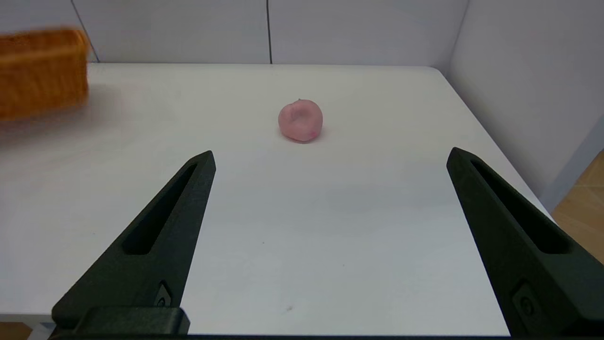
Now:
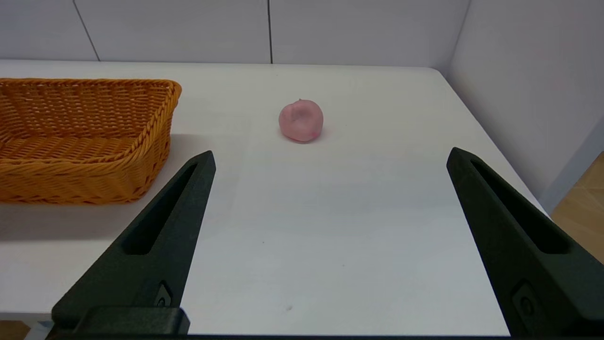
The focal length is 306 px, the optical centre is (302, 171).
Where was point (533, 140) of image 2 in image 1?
[533, 138]
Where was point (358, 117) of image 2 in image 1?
[358, 116]
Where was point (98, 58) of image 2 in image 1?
[97, 59]
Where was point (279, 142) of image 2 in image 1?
[279, 142]
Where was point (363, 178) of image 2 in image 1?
[363, 178]
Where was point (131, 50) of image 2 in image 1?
[131, 51]
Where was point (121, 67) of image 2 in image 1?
[120, 68]
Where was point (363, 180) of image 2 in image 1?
[362, 180]
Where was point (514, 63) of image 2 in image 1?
[514, 61]
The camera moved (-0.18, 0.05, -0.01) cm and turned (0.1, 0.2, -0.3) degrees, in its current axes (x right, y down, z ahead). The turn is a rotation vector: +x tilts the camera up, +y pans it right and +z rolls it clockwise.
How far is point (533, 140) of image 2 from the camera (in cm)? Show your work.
In image 1: (533, 138)
Lens distortion: small
Corrected for the turn = (533, 138) rotated by (-0.1, -0.2, 0.3) degrees = (531, 140)
Disparity in x = 531 - 533 = -2 px, too small to triangulate
Estimated depth ~ 41.3 cm
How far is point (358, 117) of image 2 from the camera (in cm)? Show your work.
In image 1: (358, 116)
Lens distortion: small
Corrected for the turn = (358, 116) rotated by (-0.1, -0.2, 0.3) degrees = (357, 117)
Disparity in x = 357 - 358 = -1 px, too small to triangulate
Estimated depth ~ 51.7 cm
